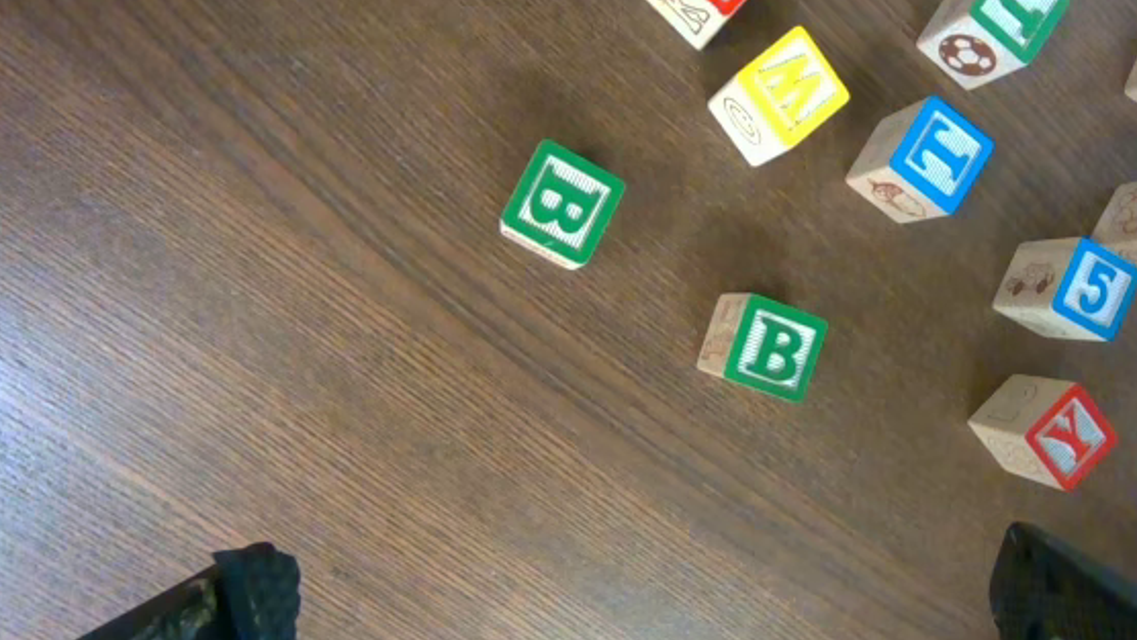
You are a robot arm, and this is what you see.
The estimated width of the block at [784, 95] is 3.9 cm.
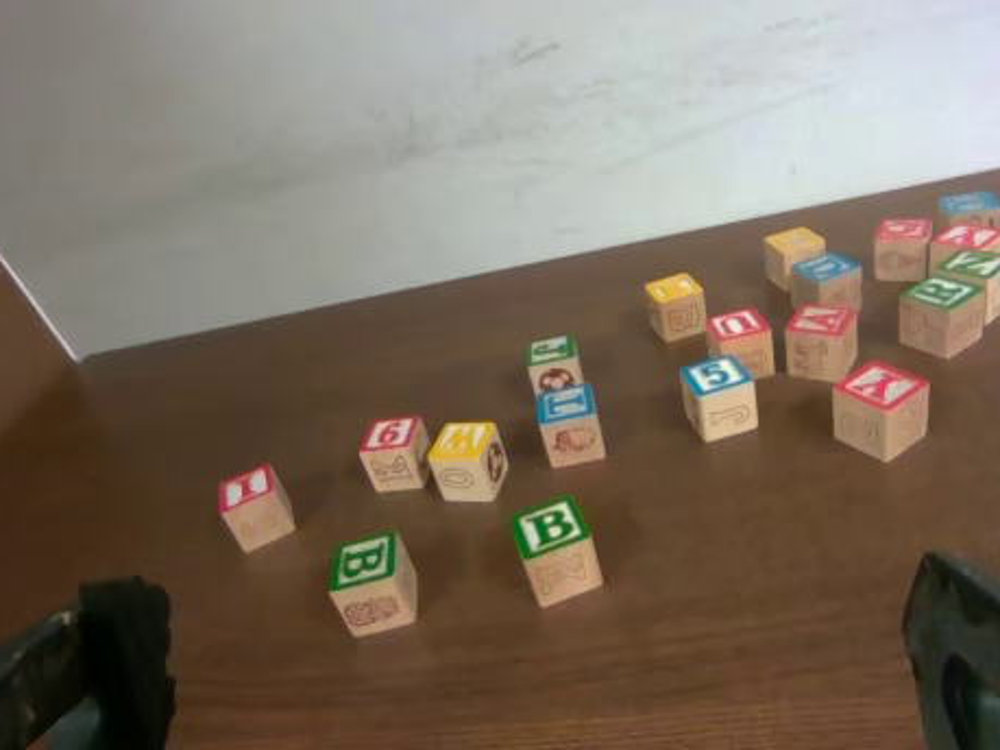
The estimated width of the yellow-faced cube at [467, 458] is 4.2 cm.
